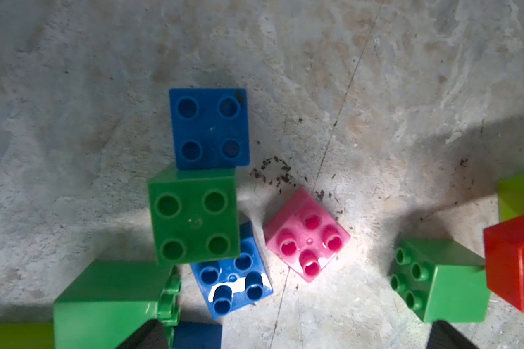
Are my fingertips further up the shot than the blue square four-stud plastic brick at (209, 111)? No.
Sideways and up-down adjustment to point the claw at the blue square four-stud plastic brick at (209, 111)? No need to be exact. Along its own axes, the gripper should go toward the blue square four-stud plastic brick at (209, 111) by 38 mm to the left and 55 mm up.
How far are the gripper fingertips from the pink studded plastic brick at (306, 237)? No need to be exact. The pink studded plastic brick at (306, 237) lies roughly 50 mm from the fingertips.
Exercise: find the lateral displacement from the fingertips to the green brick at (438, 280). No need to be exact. Lining my fingers up with the green brick at (438, 280) takes a sideways move of 75 mm to the right.
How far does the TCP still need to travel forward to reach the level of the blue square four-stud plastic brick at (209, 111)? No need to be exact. Measured along the approach axis, the fingertips are short of the blue square four-stud plastic brick at (209, 111) by 57 mm.
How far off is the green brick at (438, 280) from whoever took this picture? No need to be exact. The green brick at (438, 280) has a depth from the camera of 147 mm.
